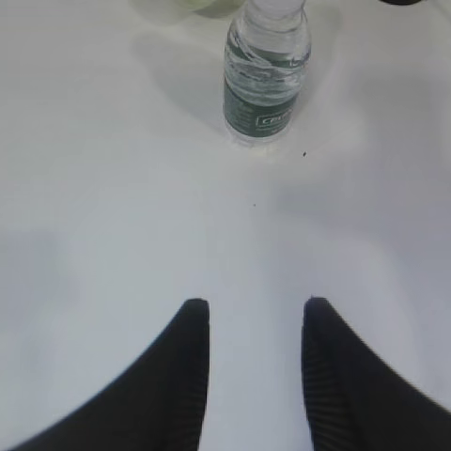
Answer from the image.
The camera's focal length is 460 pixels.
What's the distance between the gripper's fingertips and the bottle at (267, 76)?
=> Distance is 0.226 m.
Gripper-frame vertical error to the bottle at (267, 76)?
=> Move 0.045 m up.
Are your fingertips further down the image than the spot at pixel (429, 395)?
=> No.
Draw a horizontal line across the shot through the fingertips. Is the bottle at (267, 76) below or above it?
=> In the shot, the bottle at (267, 76) is above the fingertips.
